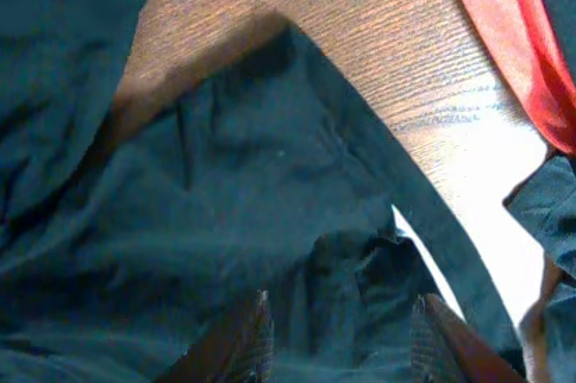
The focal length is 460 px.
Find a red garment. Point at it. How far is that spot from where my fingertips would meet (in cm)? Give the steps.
Where the fingertips would meet: pixel (338, 316), depth ~ 9.5 cm
Red garment: pixel (510, 25), depth ~ 21.2 cm
Ahead = object depth - fingertip depth = 21.2 - 9.5 = 11.7 cm
Right of the fingertips ~ 8.0 cm
Down from the fingertips ~ -9.3 cm
Total distance = sqrt(ahead**2 + right**2 + down**2) = sqrt(11.7**2 + 8.0**2 + (-9.3)**2) = 17.0 cm
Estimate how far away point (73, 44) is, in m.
0.228
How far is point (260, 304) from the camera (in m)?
0.087
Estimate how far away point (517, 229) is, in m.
0.263
